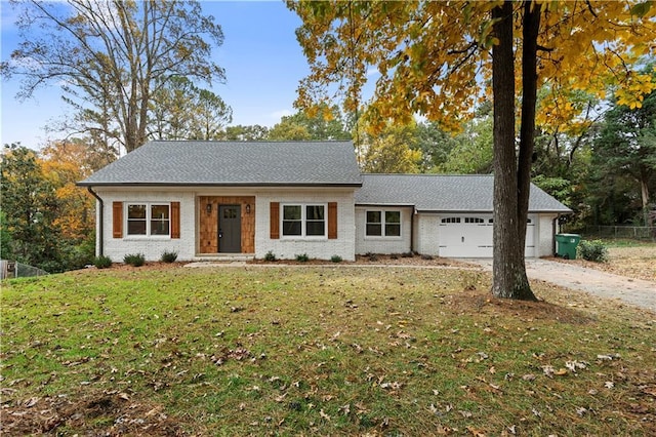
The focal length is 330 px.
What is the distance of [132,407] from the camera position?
2.94 m

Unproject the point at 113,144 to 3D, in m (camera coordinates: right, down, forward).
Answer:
(-14.73, -5.10, 22.91)

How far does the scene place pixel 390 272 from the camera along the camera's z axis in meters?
10.6

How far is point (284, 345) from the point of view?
4.30 metres

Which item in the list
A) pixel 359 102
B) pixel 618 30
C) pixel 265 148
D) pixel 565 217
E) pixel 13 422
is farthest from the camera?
pixel 565 217

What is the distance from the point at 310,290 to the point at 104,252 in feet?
32.5

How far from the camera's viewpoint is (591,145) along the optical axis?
3053cm

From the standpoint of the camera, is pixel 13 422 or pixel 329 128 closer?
pixel 13 422

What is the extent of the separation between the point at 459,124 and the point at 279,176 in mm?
7648

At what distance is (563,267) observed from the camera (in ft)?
40.7

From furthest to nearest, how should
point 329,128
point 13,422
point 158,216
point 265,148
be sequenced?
point 329,128
point 265,148
point 158,216
point 13,422

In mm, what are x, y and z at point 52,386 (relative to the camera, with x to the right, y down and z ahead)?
(-2710, 1650, 3289)

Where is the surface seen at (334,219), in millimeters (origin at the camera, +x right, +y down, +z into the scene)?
(268, 21, 13445)

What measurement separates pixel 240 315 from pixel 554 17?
24.8 ft

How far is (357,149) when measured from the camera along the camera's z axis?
29703 mm

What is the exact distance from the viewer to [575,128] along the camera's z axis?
7.49 meters

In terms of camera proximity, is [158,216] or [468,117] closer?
[468,117]

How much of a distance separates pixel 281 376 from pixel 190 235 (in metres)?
11.0

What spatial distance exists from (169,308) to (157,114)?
2273 cm

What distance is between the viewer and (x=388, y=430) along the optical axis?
263 centimetres

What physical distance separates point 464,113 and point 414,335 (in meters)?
5.95

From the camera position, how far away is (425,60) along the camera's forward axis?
4.98 meters

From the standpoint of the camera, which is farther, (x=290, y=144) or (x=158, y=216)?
(x=290, y=144)
